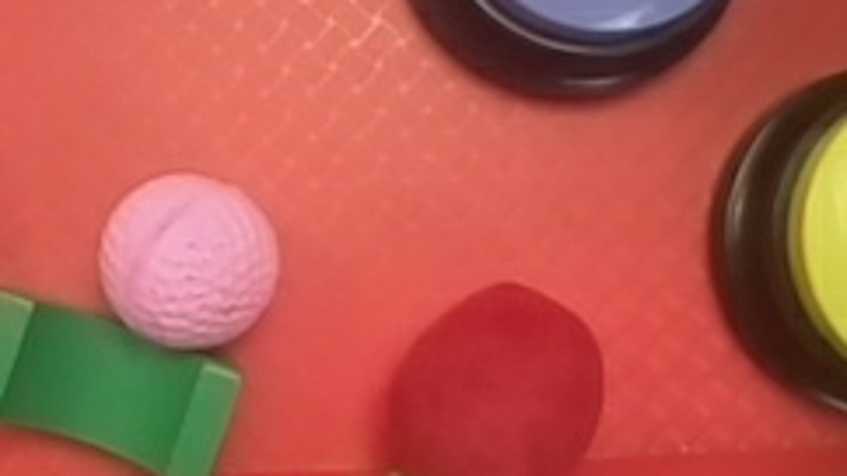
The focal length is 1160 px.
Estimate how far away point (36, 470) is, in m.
0.288
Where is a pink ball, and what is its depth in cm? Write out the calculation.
Position in the image: (190, 253)
Edge pixels: (103, 262), (278, 262)
Apparent size = 278 − 103 = 175 px
Physical size ≈ 4.0 cm
Distance = focal length × physical size ÷ apparent size = 1160 × 4.0 ÷ 175 = 26.5 cm
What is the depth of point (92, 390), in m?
0.276
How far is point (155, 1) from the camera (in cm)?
29.5
